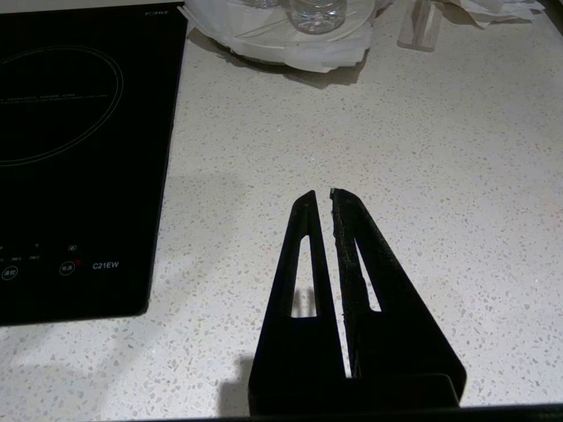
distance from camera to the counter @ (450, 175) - 33.6 cm
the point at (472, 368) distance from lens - 25.1 cm
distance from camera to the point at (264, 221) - 32.2 cm
